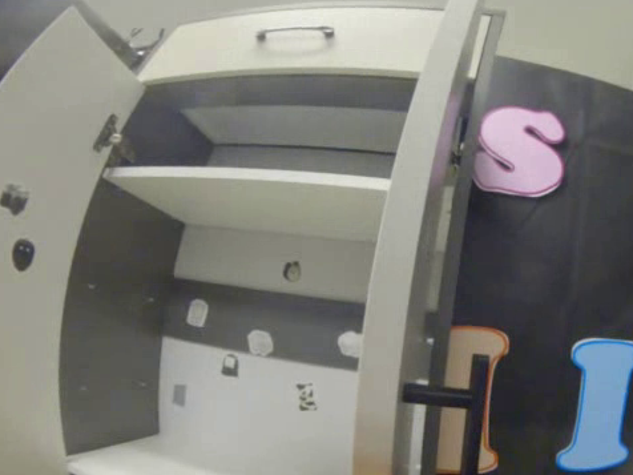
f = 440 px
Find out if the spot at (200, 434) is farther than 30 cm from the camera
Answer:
yes
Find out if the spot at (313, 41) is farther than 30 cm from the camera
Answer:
yes
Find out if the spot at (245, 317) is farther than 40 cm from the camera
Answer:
yes
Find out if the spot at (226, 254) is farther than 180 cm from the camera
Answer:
no
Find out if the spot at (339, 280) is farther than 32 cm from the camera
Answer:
yes
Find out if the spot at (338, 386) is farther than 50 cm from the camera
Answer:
yes
